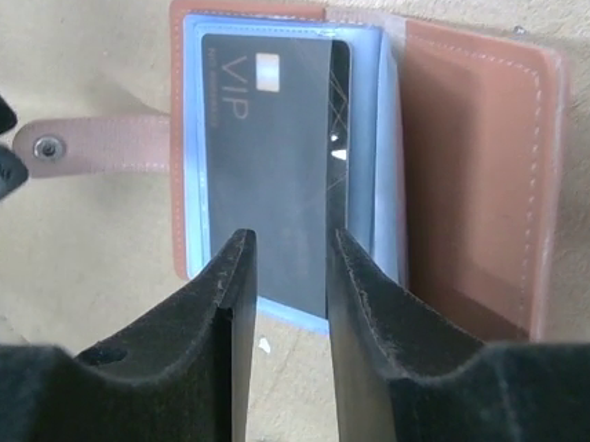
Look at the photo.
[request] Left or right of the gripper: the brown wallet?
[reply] right
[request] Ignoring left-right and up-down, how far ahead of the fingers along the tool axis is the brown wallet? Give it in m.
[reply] 0.033 meters
